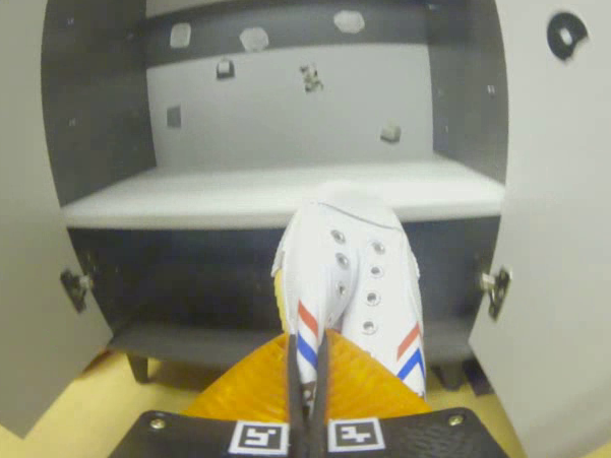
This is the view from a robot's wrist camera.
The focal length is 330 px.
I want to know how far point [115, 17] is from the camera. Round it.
Point [115, 17] sits about 35 centimeters away.
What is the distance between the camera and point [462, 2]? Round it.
Depth: 27 centimeters.
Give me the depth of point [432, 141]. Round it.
51 centimeters.
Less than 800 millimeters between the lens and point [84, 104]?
Yes.
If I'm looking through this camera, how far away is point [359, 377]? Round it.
About 11 centimeters from the camera.
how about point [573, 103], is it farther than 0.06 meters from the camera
Yes.
